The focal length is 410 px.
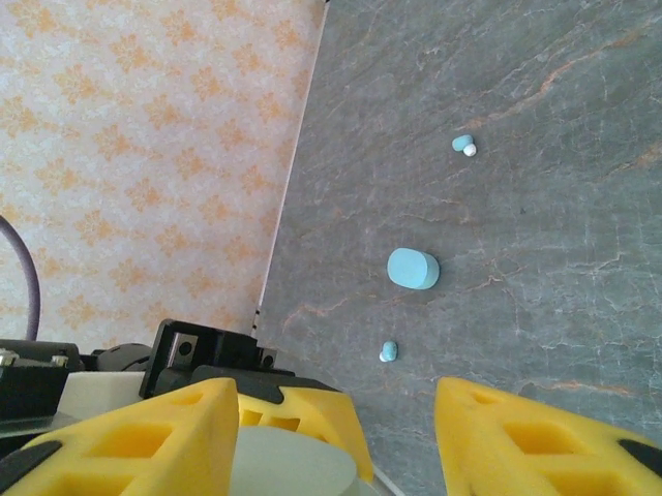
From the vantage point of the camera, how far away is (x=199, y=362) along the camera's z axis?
180 mm

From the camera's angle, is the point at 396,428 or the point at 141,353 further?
the point at 396,428

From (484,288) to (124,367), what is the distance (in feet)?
0.992

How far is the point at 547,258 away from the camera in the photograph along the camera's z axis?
0.335 m

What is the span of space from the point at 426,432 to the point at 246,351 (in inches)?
11.43

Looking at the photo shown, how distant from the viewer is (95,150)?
2.092 ft

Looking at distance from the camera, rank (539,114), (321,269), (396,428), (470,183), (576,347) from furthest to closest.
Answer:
1. (321,269)
2. (396,428)
3. (470,183)
4. (539,114)
5. (576,347)

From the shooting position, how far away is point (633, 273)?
0.934 ft

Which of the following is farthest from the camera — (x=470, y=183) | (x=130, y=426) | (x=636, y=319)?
(x=470, y=183)

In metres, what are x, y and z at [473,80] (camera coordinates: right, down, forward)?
(0.146, -0.175, 0.426)

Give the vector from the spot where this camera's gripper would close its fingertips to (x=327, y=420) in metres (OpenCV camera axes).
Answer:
(-0.003, 0.021, 0.036)

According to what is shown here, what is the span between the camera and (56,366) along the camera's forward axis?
5.45 inches

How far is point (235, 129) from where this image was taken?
0.755 metres

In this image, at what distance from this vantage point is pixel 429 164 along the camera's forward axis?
0.459 m

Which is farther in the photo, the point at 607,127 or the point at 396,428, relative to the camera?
the point at 396,428

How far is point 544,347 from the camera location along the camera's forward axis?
32.7 cm

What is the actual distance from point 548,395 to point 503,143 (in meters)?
0.228

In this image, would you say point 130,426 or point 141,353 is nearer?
point 130,426

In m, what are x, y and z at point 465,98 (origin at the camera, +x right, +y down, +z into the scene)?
(0.140, -0.157, 0.431)

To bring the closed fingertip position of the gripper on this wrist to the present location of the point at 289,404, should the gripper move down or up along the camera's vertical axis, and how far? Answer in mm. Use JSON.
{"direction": "down", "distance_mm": 18}

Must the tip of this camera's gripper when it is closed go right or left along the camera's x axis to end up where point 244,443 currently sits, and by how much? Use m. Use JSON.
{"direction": "left", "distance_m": 0.025}

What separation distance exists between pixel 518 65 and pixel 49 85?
0.636 m

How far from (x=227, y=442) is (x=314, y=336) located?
51.6 centimetres

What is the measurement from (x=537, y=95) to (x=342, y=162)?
292mm

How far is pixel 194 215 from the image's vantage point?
74.2 cm

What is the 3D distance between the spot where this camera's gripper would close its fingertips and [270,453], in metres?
0.028

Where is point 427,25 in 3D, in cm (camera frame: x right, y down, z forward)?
(11.4, -27.1, 49.6)
